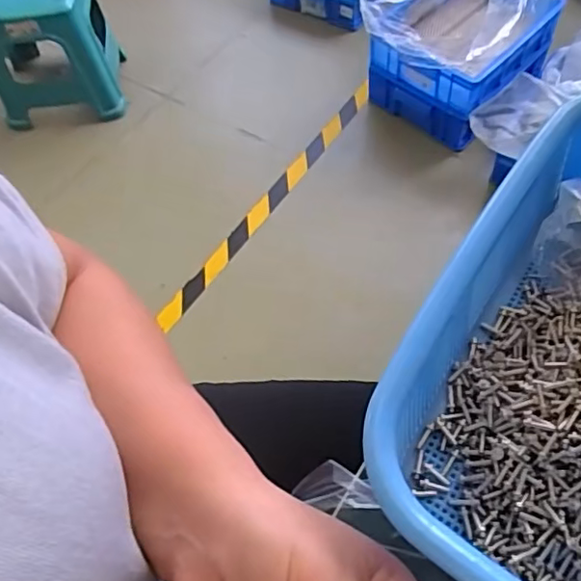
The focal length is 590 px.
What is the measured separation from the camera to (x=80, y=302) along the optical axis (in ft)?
1.189

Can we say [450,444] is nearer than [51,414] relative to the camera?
No

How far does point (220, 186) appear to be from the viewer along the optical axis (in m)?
1.503

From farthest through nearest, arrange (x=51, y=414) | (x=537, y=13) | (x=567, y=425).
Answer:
(x=537, y=13) → (x=567, y=425) → (x=51, y=414)

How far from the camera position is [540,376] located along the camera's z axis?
11.36 inches

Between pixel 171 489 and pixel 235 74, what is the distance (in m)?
1.789

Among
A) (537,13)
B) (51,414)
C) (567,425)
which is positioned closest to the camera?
(51,414)

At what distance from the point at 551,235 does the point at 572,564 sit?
0.170 meters

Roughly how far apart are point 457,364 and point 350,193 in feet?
3.714

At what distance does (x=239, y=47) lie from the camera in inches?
73.38

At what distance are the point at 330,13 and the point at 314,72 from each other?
0.168 m

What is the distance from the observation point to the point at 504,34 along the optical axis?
1.260 metres

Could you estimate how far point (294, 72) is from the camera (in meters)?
1.775

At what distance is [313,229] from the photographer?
1316 millimetres

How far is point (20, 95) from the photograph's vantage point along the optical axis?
1.590 metres

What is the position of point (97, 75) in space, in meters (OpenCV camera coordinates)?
(-0.461, -0.527, 1.539)

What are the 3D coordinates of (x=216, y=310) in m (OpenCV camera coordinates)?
(-0.162, 0.049, 1.410)

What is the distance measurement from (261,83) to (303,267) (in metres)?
0.763

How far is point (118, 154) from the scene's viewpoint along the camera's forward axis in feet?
5.207

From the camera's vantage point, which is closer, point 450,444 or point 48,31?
point 450,444

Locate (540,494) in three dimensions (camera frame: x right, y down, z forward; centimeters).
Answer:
(11.8, 9.6, 26.4)

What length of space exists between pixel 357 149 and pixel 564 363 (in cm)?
126.9
